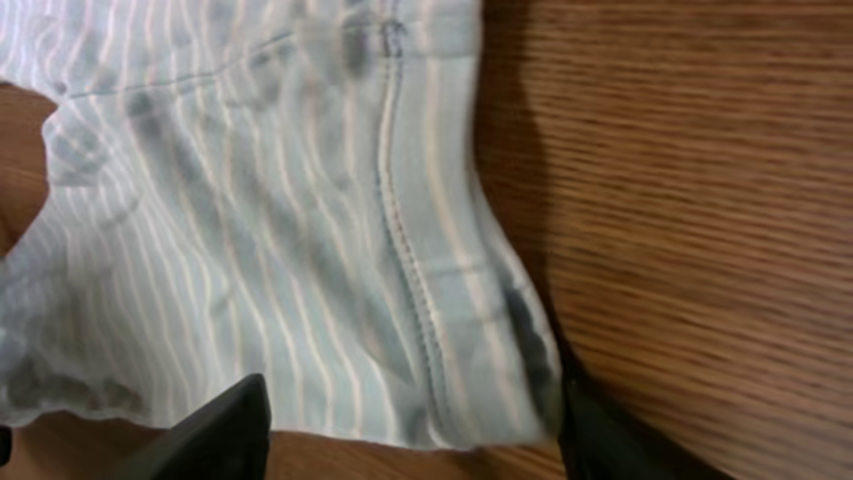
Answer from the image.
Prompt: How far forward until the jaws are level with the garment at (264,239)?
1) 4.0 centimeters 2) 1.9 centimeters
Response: 1)

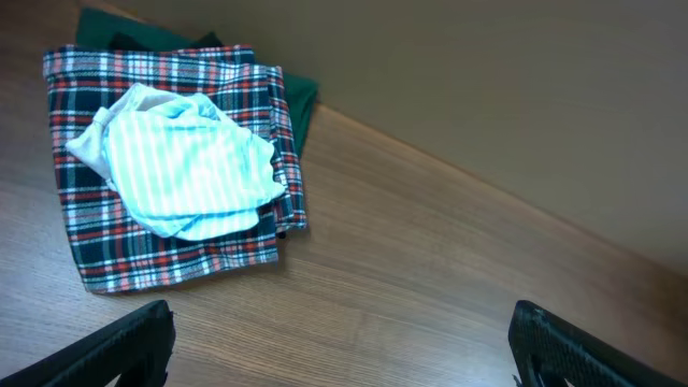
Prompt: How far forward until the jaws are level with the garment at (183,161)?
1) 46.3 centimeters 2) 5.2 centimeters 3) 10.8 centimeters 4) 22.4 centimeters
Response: 4)

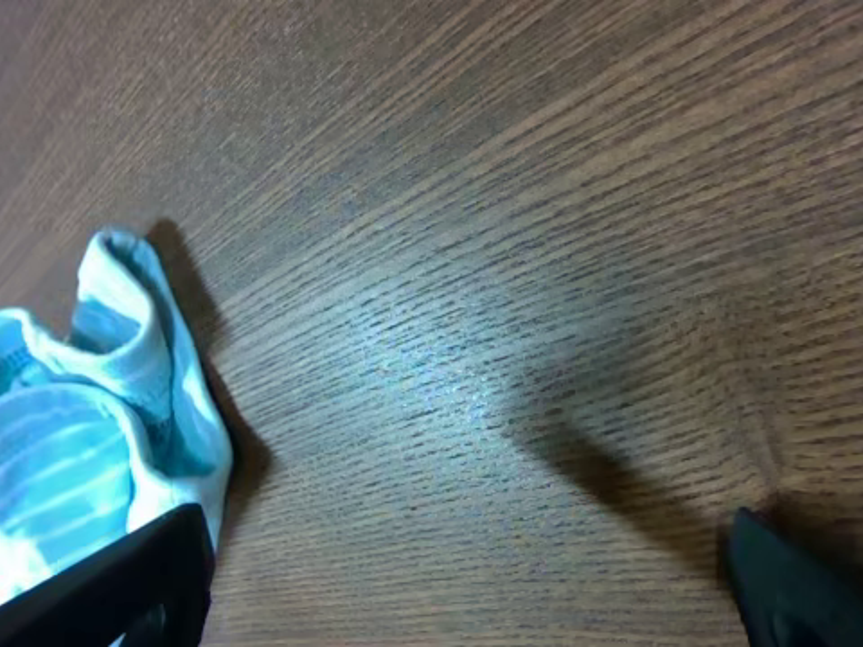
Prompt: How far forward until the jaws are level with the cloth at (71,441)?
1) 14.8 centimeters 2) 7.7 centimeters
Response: 2)

